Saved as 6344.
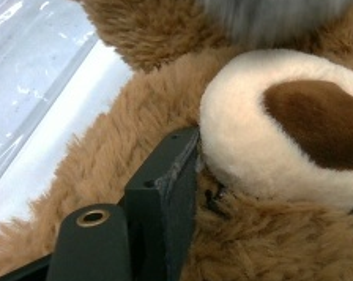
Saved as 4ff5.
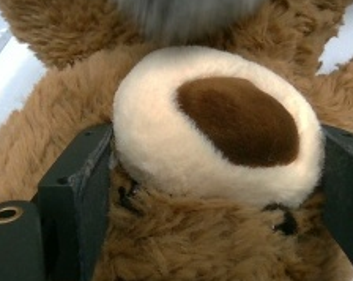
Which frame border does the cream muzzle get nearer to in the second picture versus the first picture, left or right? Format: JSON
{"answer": "left"}
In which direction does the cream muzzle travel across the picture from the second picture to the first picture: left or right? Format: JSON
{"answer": "right"}
